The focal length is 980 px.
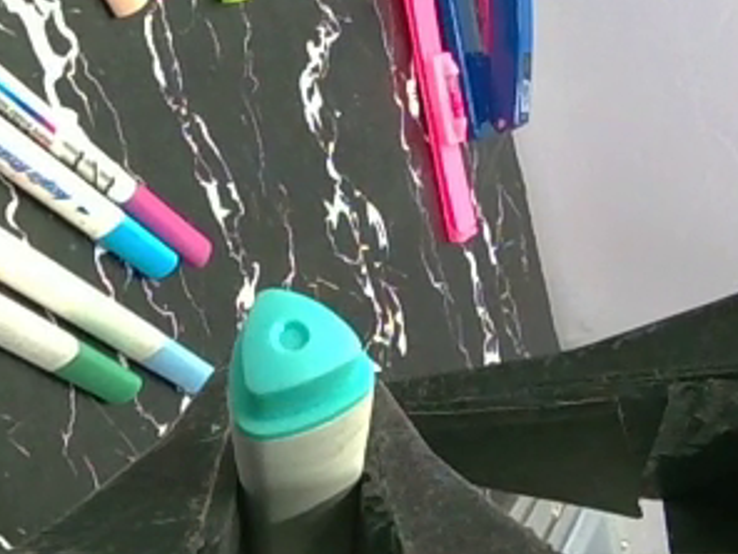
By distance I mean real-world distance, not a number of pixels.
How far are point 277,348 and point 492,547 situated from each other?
30 mm

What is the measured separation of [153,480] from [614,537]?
0.695 m

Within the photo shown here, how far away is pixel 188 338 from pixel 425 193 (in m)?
0.219

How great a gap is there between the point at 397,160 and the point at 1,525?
297 millimetres

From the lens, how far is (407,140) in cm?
52.0

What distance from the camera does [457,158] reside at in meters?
0.554

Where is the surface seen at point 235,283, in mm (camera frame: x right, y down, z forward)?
(-51, 2, 374)

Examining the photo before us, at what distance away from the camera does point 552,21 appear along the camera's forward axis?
66.1 centimetres

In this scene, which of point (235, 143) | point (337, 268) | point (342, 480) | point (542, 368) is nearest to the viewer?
point (342, 480)

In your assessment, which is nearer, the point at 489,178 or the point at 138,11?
the point at 138,11

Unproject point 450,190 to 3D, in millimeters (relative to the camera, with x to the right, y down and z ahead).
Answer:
(44, -48, 546)

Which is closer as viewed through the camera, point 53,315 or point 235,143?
point 53,315

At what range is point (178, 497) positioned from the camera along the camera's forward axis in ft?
0.301

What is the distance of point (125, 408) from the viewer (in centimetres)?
31.5

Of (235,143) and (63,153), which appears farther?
(235,143)

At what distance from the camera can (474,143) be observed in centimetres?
60.2

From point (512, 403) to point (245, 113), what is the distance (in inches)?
10.21

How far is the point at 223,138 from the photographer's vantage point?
0.377m

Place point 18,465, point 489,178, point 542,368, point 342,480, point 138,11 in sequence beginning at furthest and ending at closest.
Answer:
point 489,178, point 138,11, point 18,465, point 542,368, point 342,480

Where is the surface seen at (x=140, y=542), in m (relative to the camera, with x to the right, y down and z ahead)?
(-0.019, 0.022, 0.081)

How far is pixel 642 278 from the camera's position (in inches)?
27.36

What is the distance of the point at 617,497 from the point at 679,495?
0.64 inches

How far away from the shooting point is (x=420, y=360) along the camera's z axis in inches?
20.00
